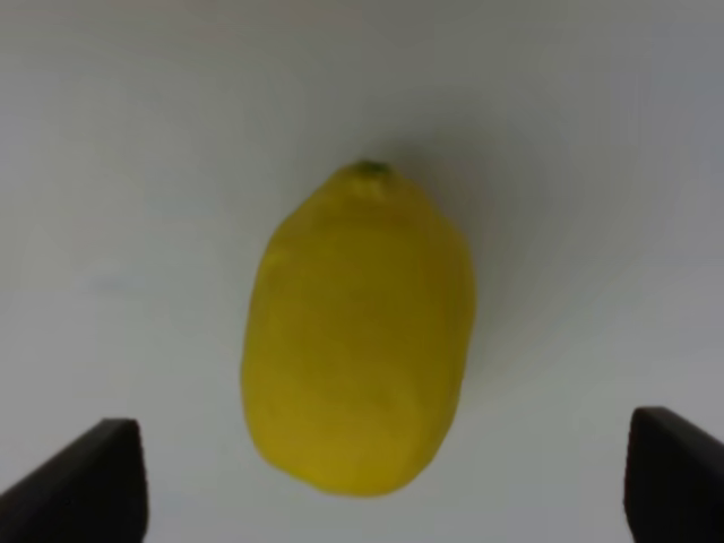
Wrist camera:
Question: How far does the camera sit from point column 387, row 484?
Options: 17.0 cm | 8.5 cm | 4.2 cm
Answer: 17.0 cm

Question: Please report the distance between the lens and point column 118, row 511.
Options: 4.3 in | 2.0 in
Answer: 4.3 in

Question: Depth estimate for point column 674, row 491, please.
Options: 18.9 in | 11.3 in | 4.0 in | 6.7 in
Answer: 4.0 in

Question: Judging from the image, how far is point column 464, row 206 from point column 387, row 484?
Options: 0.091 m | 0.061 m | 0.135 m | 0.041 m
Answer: 0.091 m

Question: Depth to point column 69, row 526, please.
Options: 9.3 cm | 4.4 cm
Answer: 9.3 cm

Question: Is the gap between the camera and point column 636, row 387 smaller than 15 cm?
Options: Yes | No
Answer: No

